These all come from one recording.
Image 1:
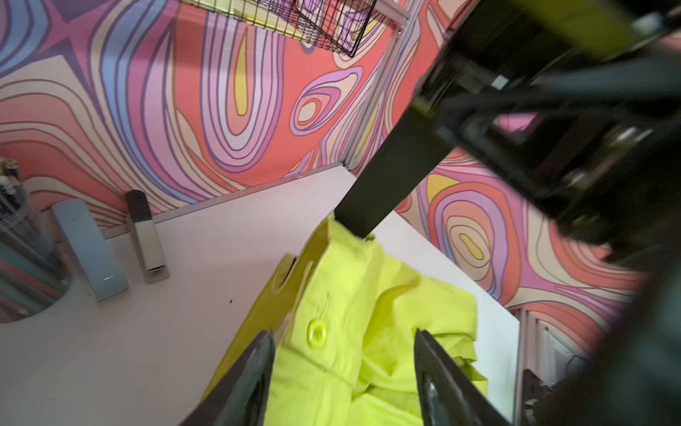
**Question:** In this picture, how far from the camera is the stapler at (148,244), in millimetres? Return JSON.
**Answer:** {"value_mm": 382}

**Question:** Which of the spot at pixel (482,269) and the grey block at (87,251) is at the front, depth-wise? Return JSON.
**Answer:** {"value": "grey block at (87,251)"}

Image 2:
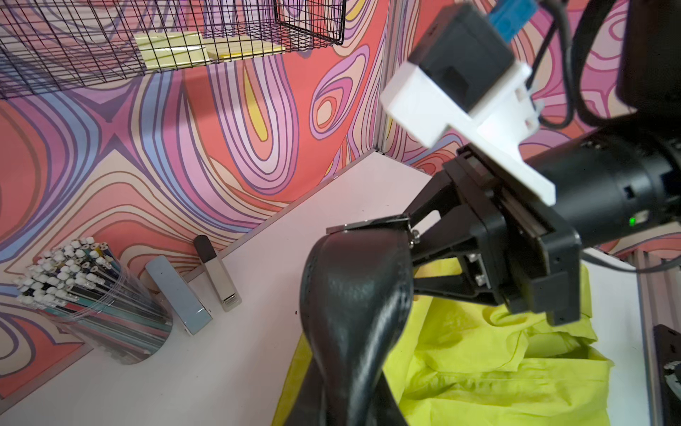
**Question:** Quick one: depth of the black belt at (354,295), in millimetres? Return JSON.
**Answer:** {"value_mm": 68}

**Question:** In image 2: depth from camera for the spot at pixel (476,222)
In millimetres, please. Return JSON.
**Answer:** {"value_mm": 123}

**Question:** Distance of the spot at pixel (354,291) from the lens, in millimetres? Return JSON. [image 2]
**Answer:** {"value_mm": 68}

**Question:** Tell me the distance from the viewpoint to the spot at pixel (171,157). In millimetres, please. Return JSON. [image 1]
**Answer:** {"value_mm": 447}

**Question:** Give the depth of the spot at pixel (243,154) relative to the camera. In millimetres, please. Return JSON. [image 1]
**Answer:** {"value_mm": 569}

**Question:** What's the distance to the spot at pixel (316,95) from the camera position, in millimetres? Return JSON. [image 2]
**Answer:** {"value_mm": 600}

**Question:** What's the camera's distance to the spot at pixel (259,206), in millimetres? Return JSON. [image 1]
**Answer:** {"value_mm": 596}

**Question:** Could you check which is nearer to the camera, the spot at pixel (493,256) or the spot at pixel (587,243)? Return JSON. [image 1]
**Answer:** {"value": "spot at pixel (587,243)"}

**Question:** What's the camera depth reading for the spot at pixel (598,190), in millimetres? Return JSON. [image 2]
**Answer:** {"value_mm": 116}

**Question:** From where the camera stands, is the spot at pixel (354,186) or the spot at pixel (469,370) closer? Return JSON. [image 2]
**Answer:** {"value": "spot at pixel (469,370)"}

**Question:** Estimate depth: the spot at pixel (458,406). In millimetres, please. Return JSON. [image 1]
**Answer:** {"value_mm": 60}

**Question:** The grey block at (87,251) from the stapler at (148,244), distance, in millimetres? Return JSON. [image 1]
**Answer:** {"value_mm": 67}

